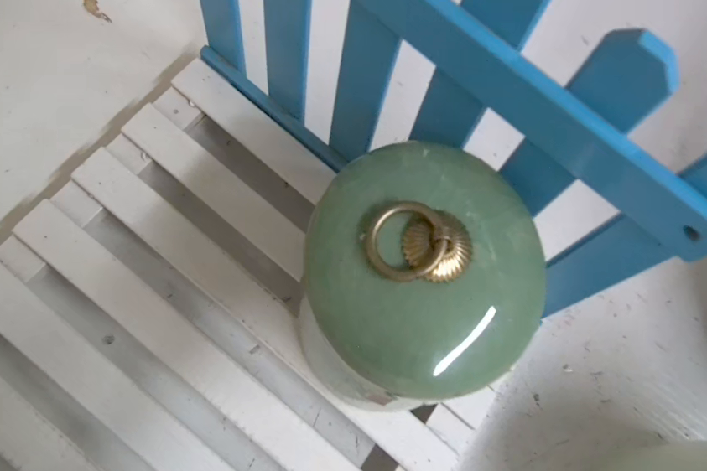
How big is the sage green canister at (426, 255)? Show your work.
Physical size ~ 7.8 cm
Opposite edges: (412, 407), (437, 144)
Size in the image = sqrt((437 - 412)**2 + (407 - 144)**2) = 264 px
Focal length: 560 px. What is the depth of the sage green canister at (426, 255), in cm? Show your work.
Depth = focal length * physical size / size in the image = 560 * 7.8 / 264 = 16.5 cm
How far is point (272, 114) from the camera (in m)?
0.277
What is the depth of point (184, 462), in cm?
22.7
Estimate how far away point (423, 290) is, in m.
0.165
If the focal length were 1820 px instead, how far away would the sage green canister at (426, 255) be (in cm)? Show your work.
Depth = focal length * physical size / size in the image = 1820 * 7.8 / 264 = 53.8 cm
